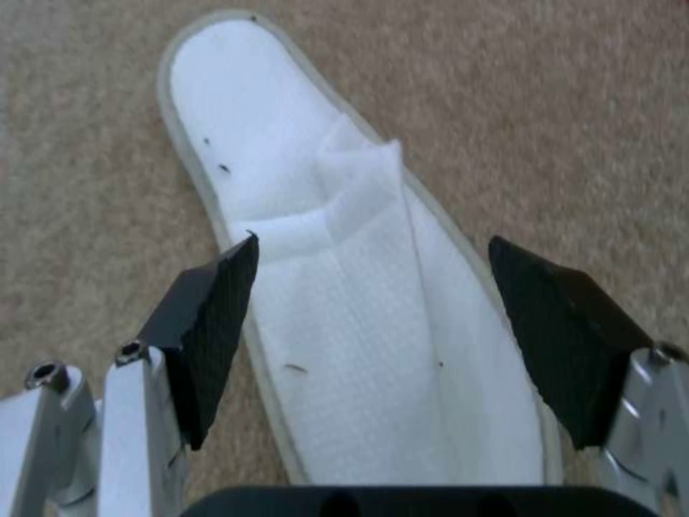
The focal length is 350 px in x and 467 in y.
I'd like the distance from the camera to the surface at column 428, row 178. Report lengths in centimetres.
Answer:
Its depth is about 17.1 cm.
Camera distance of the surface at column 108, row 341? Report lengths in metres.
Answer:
That's 0.160 m.
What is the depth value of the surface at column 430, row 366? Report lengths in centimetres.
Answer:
Somewhere near 14.4 cm.
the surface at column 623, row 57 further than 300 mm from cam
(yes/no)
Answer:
no
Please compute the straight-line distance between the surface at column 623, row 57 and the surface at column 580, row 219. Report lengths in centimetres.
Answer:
Looks like 8.3 cm.
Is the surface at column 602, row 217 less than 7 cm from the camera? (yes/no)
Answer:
no
